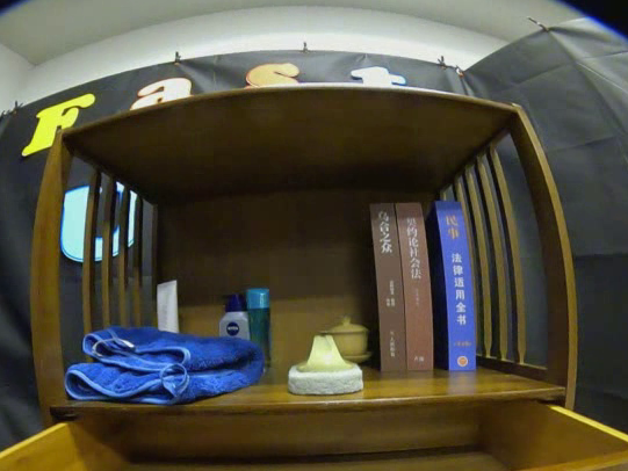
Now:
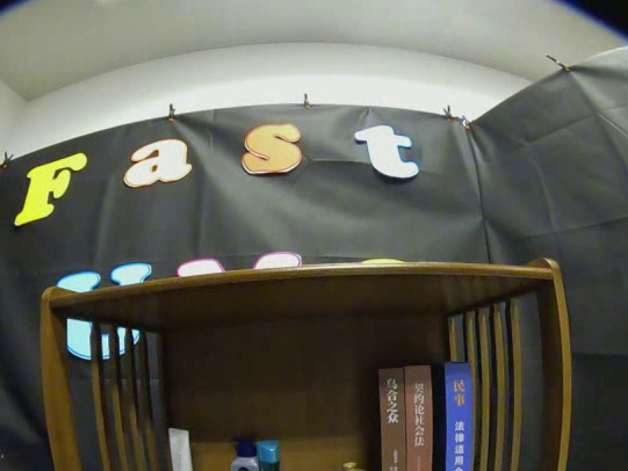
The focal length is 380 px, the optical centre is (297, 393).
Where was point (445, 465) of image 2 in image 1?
[445, 302]
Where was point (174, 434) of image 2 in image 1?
[162, 288]
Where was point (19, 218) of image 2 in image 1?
[26, 150]
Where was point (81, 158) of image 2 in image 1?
[89, 97]
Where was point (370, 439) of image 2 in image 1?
[367, 301]
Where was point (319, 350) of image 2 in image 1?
[313, 216]
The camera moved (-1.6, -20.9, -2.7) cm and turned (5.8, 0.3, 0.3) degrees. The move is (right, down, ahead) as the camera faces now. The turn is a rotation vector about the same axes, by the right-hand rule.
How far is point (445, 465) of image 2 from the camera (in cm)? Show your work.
In image 1: (445, 302)
Lens distortion: too large to triangulate
Depth ~ 49.5 cm
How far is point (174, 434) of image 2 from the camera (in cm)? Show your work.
In image 1: (162, 288)
Lens distortion: too large to triangulate
Depth ~ 60.2 cm
